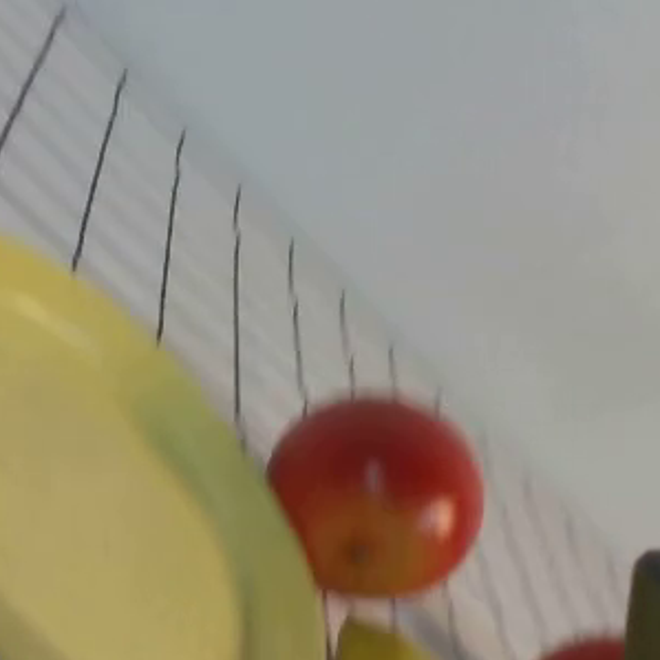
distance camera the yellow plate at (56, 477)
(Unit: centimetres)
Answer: 39.0 centimetres
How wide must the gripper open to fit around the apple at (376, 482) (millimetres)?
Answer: 66 millimetres
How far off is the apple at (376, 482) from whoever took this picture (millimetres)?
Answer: 448 millimetres
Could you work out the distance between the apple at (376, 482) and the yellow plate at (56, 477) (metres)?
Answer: 0.116 metres
